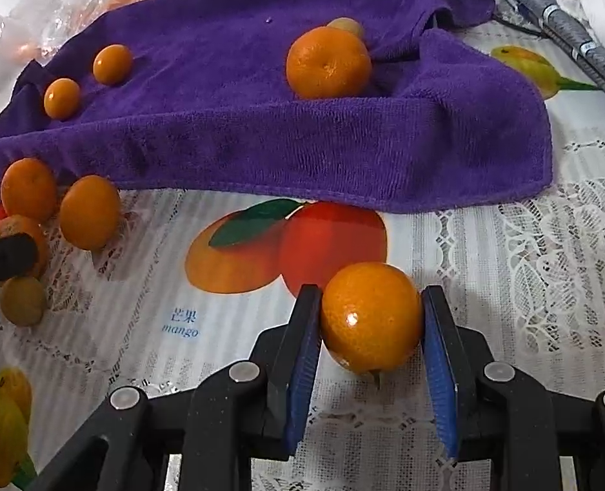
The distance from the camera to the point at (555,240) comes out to 12.8cm.
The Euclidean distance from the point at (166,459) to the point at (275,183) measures 12.1cm.
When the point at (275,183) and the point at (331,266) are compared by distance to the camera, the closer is the point at (331,266).
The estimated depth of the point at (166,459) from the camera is 7.6cm.
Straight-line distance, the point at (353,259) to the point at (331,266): 0.9cm.
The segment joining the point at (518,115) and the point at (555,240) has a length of 5.2cm.
